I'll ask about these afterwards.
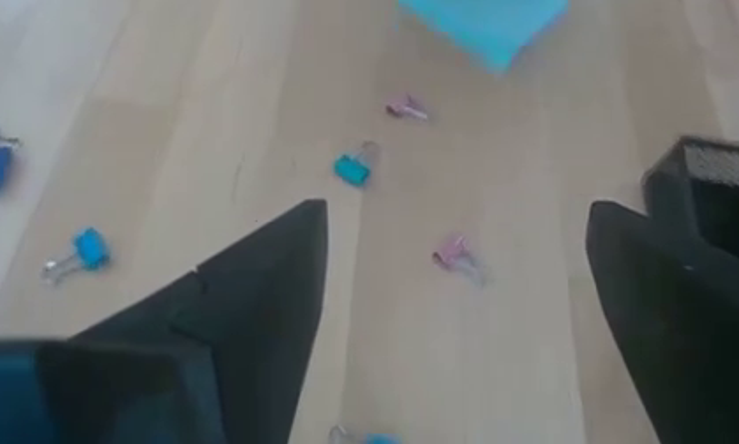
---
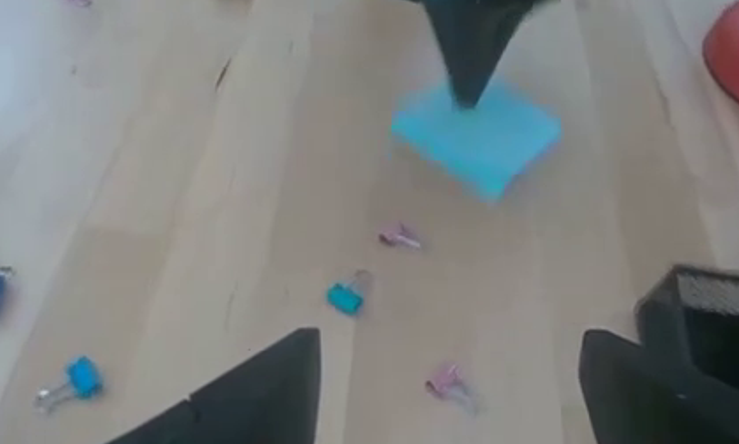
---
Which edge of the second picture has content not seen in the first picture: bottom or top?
top
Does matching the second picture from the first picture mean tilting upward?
yes
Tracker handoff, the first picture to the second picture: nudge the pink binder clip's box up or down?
down
